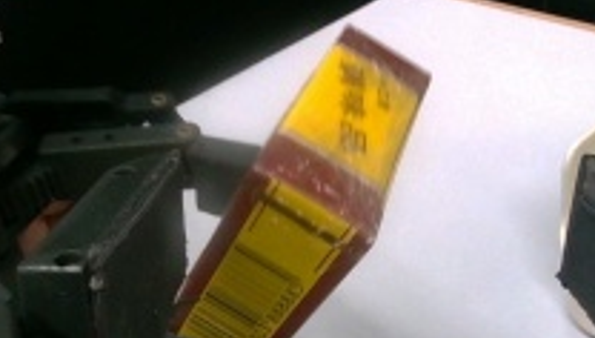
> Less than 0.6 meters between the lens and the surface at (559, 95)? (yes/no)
Yes.
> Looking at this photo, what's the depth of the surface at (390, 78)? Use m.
Approx. 0.13 meters.
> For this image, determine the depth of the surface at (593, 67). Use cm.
Approx. 48 centimeters.
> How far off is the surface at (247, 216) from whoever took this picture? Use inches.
Approx. 4 inches.
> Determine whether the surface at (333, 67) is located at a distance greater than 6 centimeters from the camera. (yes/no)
Yes.
